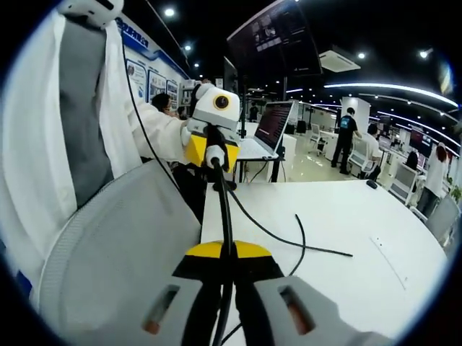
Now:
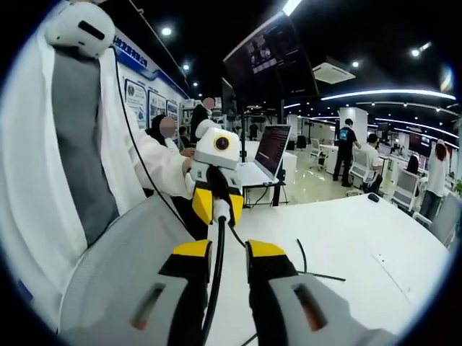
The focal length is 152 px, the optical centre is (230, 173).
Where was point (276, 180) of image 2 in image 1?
[276, 155]
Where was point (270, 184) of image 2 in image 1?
[269, 158]
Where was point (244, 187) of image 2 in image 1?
[242, 160]
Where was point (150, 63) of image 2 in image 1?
[151, 43]
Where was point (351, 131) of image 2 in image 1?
[352, 120]
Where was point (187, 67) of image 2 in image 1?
[189, 48]
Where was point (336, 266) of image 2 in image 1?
[334, 246]
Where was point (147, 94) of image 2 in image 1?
[147, 73]
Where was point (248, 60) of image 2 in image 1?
[253, 38]
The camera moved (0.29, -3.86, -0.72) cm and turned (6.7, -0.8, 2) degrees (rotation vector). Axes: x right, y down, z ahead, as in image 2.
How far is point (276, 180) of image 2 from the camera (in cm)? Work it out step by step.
Same point in image 1: (276, 155)
Lens distortion: small
Without the rotation = (276, 155) rotated by (-6.7, 0.8, -2) degrees = (278, 171)
Disparity in y = 171 - 180 = -9 px, too small to triangulate
Estimated depth ≈ 63.0 cm
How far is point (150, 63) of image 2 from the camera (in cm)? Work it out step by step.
Same point in image 1: (151, 43)
Lens distortion: too large to triangulate
Estimated depth ≈ 205.5 cm
